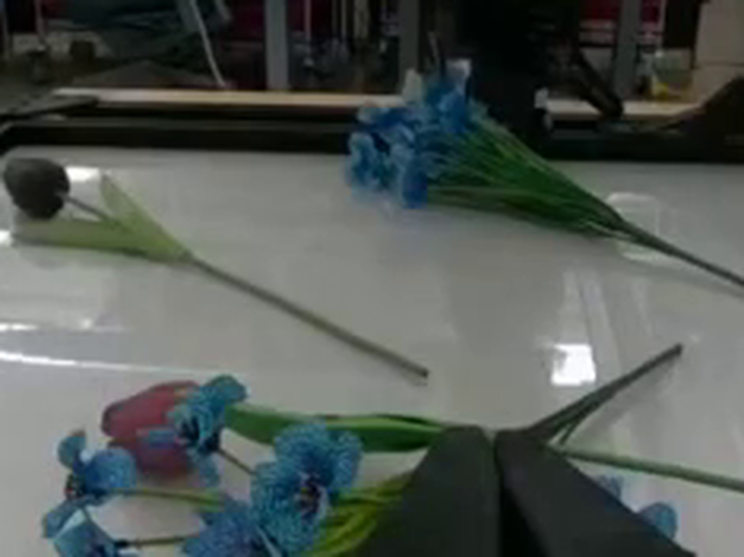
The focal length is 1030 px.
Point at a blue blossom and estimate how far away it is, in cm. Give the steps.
Location: (308, 476)
Endpoints: (267, 532), (331, 434)
Size in the image = √((331 - 267)² + (532 - 434)²) = 117 px
Actual size ≈ 3.1 cm
Distance = focal length · actual size / size in the image = 1030 · 3.1 / 117 = 27.3 cm
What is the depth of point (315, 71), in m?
3.69
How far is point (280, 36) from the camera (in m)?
3.21
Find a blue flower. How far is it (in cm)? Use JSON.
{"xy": [80, 545], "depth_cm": 31.1}
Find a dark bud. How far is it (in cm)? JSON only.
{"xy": [33, 175], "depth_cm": 61.9}
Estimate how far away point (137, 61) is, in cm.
385.1
